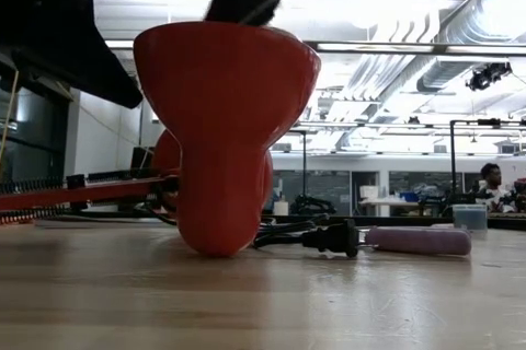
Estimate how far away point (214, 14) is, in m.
0.21
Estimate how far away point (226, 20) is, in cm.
21.1
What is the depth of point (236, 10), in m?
0.21
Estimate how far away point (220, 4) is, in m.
0.21
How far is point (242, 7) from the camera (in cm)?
20.9
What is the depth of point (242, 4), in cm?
20.9
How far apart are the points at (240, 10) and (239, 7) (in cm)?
0.2
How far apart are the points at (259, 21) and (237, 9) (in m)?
0.10
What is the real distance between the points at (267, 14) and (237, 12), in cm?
10.4
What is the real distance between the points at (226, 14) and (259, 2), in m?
0.02
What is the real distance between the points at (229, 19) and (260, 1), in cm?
2.1
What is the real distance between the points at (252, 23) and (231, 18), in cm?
9.6
